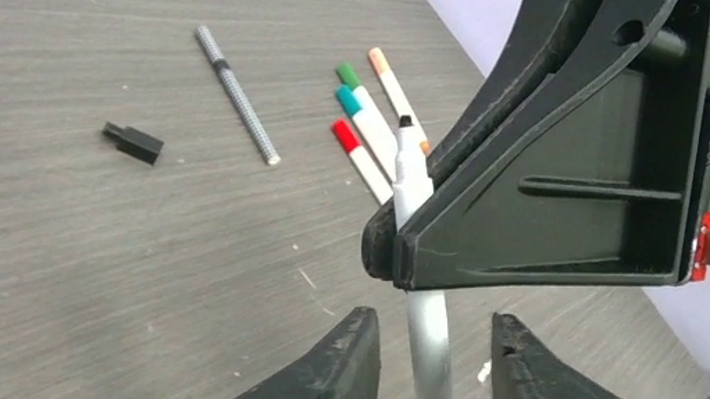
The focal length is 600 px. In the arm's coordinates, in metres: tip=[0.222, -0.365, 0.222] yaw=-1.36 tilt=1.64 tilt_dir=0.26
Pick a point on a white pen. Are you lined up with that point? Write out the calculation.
White pen: pixel (411, 181)
Going straight down, the gripper lands at: (433, 327)
Gap right in the picture: about -0.022 m
Gap up in the picture: about 0.016 m
Picture right, in the arm's axes = (cos(yaw), sin(yaw)) = (cos(-1.36), sin(-1.36)) = (0.209, -0.978)
Picture up, in the arm's axes = (-sin(yaw), cos(yaw)) = (0.978, 0.209)
Move = gap right * picture right + gap up * picture up = -0.022 * (0.209, -0.978) + 0.016 * (0.978, 0.209) = (0.011, 0.025) m
New position = tip + move = (0.222, -0.365) + (0.011, 0.025) = (0.233, -0.340) m
Length of the move = sqrt(0.011^2 + 0.025^2) = 0.027 m
Lined up (within 0.02 m)? 0.027 >= 0.02, so no
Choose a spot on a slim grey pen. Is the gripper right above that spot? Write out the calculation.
Slim grey pen: pixel (216, 57)
Going straight down, the gripper lands at: (433, 327)
Gap right in the picture: about -0.083 m
Gap up in the picture: about 0.329 m
Picture right, in the arm's axes = (cos(yaw), sin(yaw)) = (cos(-1.36), sin(-1.36)) = (0.209, -0.978)
Picture up, in the arm's axes = (-sin(yaw), cos(yaw)) = (0.978, 0.209)
Move = gap right * picture right + gap up * picture up = -0.083 * (0.209, -0.978) + 0.329 * (0.978, 0.209) = (0.304, 0.150) m
New position = tip + move = (0.222, -0.365) + (0.304, 0.150) = (0.526, -0.215) m
Length of the move = sqrt(0.304^2 + 0.150^2) = 0.339 m
Lined up (within 0.02 m)? 0.339 >= 0.02, so no
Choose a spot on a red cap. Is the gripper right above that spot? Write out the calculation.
Red cap: pixel (342, 129)
Going straight down, the gripper lands at: (433, 327)
Gap right in the picture: about 0.024 m (measured parallel to the ground, though from here the point appears left of the landing spot)
Gap up in the picture: about 0.324 m
Picture right, in the arm's axes = (cos(yaw), sin(yaw)) = (cos(-1.36), sin(-1.36)) = (0.209, -0.978)
Picture up, in the arm's axes = (-sin(yaw), cos(yaw)) = (0.978, 0.209)
Move = gap right * picture right + gap up * picture up = 0.024 * (0.209, -0.978) + 0.324 * (0.978, 0.209) = (0.322, 0.044) m
New position = tip + move = (0.222, -0.365) + (0.322, 0.044) = (0.544, -0.321) m
Length of the move = sqrt(0.322^2 + 0.044^2) = 0.325 m
Lined up (within 0.02 m)? 0.325 >= 0.02, so no
